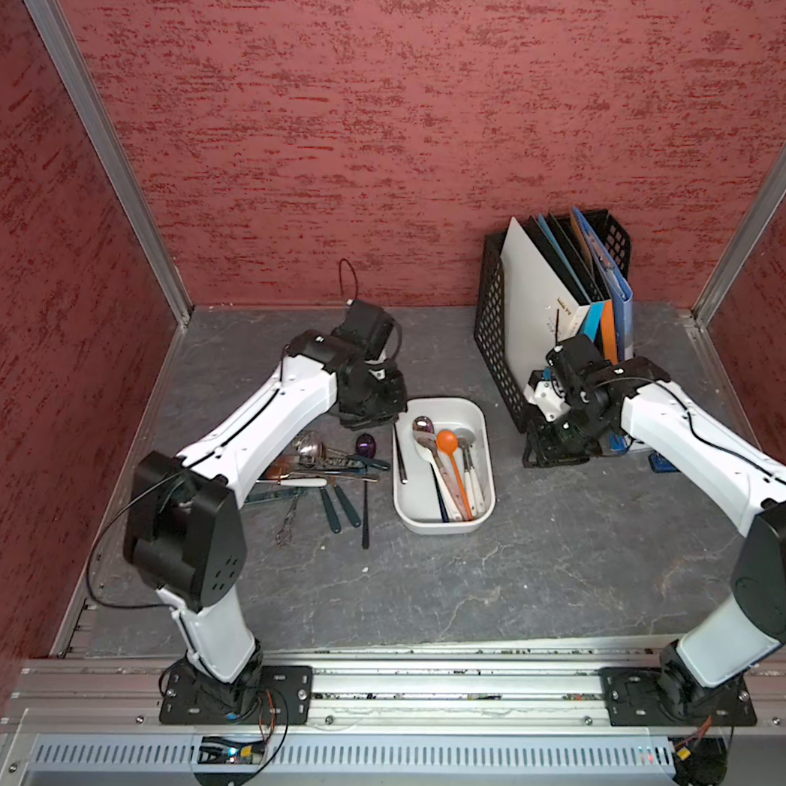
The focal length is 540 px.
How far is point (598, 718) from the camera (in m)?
0.75
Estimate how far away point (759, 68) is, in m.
0.86
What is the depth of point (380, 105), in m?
0.90
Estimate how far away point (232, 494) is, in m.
0.46
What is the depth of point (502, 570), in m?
0.87
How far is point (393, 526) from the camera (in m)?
0.91
